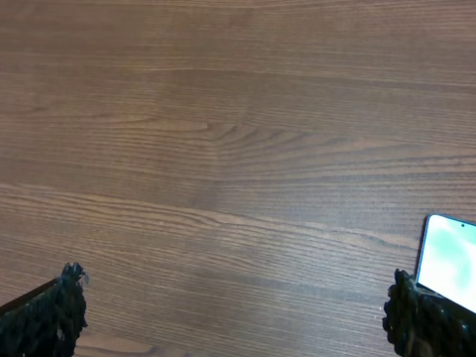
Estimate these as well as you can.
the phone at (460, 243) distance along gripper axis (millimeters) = 221
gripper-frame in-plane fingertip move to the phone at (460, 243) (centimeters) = 25 right, 15 down
